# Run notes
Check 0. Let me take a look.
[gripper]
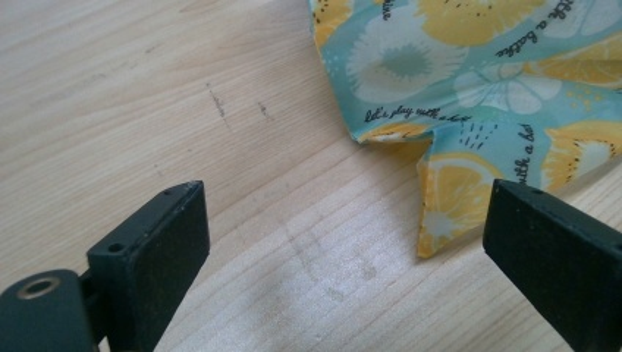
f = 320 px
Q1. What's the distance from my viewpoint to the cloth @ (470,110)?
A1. The camera sees the cloth @ (470,110) at a depth of 143 mm.

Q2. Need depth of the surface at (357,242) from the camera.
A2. The surface at (357,242) appears at a camera distance of 137 mm.

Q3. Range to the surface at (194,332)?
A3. The surface at (194,332) lies at roughly 128 mm from the camera.

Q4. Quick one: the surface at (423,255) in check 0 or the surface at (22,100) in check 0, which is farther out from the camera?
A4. Checking the surface at (22,100) in check 0 against the surface at (423,255) in check 0, the farther from the camera turns out to be the surface at (22,100) in check 0.

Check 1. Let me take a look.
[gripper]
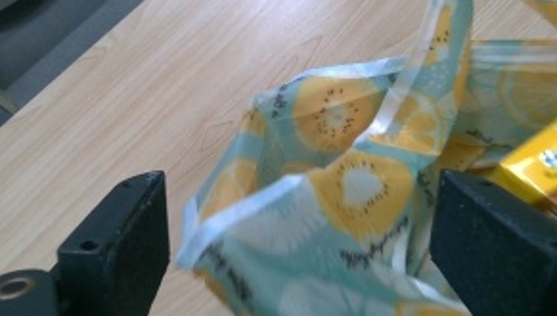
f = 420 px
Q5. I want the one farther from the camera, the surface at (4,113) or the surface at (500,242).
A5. As for the surface at (4,113) and the surface at (500,242), the farther away is the surface at (4,113).

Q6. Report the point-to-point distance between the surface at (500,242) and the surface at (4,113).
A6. Taking depth into account, the surface at (500,242) and the surface at (4,113) are 1468 mm apart.

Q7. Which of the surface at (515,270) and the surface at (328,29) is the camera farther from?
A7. Of the surface at (515,270) and the surface at (328,29), the more remote from the camera is the surface at (328,29).

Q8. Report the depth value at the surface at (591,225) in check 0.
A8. The range from the camera to the surface at (591,225) in check 0 is 65 mm.

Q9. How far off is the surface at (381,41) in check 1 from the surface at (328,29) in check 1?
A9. As the crow flies, the surface at (328,29) in check 1 to the surface at (381,41) in check 1 is 44 mm.

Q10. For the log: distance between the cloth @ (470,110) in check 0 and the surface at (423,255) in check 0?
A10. The cloth @ (470,110) in check 0 and the surface at (423,255) in check 0 are 69 mm apart.

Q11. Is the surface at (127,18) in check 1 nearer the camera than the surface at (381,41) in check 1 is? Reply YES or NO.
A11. NO

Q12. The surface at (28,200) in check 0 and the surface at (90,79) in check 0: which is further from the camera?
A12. Checking the surface at (28,200) in check 0 against the surface at (90,79) in check 0, the farther from the camera turns out to be the surface at (90,79) in check 0.

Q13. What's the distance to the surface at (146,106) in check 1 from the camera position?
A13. The depth at the surface at (146,106) in check 1 is 343 mm.

